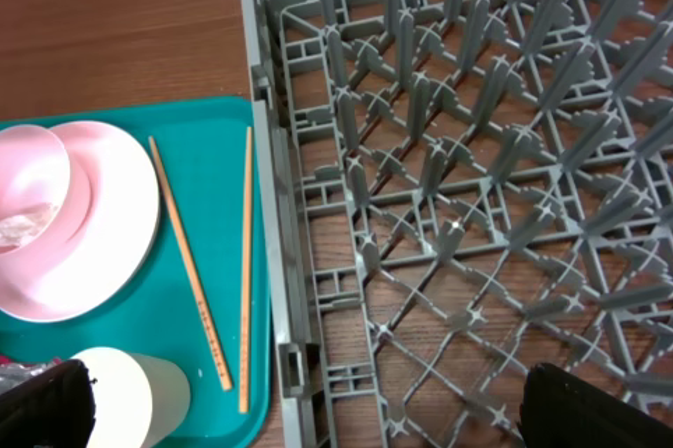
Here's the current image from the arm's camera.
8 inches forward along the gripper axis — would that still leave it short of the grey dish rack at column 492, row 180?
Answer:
yes
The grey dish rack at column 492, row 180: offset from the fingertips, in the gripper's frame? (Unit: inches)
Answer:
right 5.5 inches, down 1.8 inches, forward 10.0 inches
